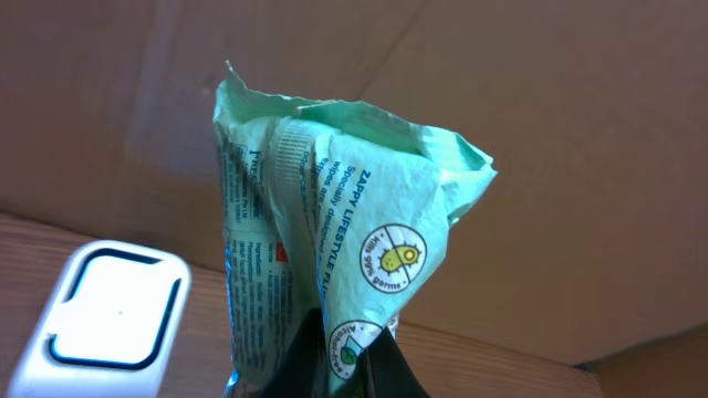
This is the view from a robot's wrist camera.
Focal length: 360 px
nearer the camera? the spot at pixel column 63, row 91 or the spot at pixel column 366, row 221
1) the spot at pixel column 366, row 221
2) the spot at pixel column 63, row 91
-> 1
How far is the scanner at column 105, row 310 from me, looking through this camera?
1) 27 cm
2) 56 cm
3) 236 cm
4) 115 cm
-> 1
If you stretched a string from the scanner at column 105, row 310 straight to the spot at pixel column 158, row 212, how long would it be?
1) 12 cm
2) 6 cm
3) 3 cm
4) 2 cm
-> 1
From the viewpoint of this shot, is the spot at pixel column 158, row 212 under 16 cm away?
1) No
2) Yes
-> 1
